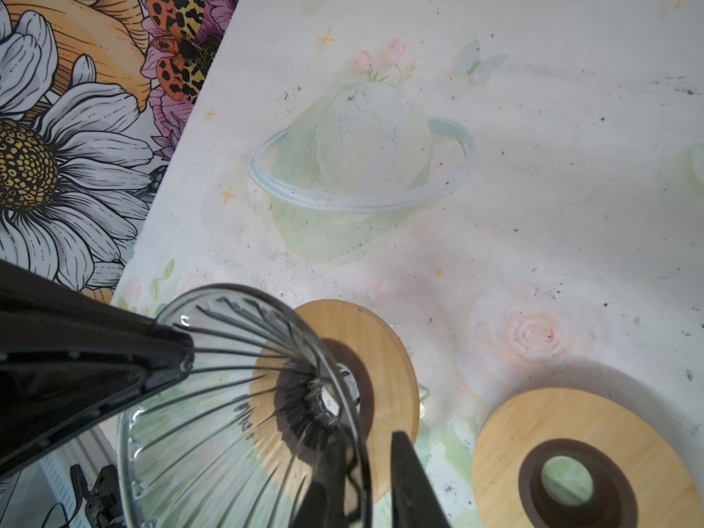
Depth of the surface at 681,370 from the viewer?
=> Looks like 18 centimetres.
depth of the surface at 551,24
=> About 26 centimetres from the camera.
Could you estimate how far the surface at 418,498 is from the camera?
=> 6 centimetres, roughly.
how far away is the surface at 48,308 from the surface at 573,61
=> About 36 centimetres apart.
